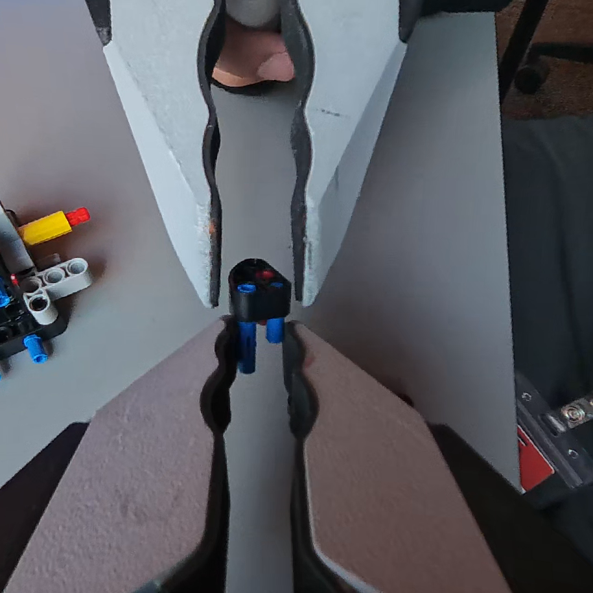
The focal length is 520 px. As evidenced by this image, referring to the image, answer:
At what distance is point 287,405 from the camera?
169 mm

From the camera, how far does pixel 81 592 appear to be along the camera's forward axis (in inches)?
2.34

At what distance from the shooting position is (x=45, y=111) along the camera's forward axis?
23.5 cm

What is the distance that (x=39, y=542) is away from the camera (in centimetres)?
6.6

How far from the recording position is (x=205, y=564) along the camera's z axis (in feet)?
0.214
